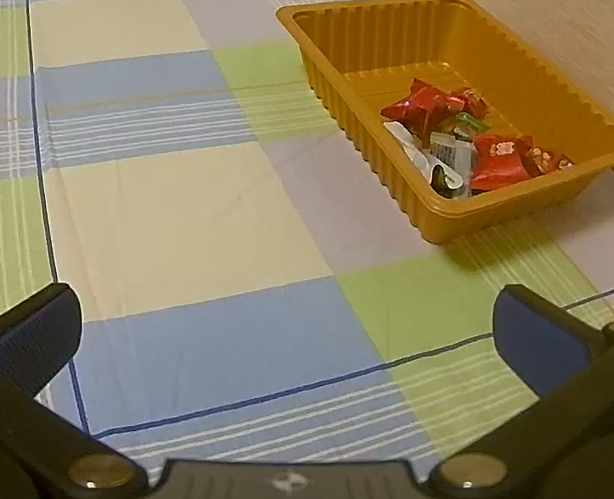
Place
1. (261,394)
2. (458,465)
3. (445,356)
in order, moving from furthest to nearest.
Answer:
(445,356)
(261,394)
(458,465)

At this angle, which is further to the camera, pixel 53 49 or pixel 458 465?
pixel 53 49

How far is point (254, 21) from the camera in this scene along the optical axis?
63.3 cm

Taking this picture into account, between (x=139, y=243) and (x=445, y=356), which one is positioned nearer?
(x=445, y=356)

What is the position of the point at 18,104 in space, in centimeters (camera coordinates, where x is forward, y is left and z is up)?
(50.1, 25.1, 11.9)

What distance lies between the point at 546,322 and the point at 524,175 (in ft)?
1.138

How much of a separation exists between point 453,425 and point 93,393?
0.201 meters

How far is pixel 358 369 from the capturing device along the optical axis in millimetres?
370

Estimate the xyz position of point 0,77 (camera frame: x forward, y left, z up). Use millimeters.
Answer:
(523, 284, 150)

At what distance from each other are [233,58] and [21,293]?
1.038 ft

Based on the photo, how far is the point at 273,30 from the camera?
0.626 meters

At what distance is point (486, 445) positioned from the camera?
70mm

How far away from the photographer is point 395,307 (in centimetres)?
40.3

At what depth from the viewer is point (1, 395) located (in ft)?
0.250

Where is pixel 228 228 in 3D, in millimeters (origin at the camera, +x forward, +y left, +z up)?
(434, 54, 14)

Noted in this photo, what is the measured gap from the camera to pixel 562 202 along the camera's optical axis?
484 mm

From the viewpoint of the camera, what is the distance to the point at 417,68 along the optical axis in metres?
0.602

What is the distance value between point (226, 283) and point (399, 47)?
317 millimetres

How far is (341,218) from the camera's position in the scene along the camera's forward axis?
45.3 cm

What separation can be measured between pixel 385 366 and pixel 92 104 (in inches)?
12.87

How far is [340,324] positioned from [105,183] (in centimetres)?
20.0

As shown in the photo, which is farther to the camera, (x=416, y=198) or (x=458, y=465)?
(x=416, y=198)

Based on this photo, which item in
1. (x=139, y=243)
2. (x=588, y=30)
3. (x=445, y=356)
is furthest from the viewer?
(x=588, y=30)
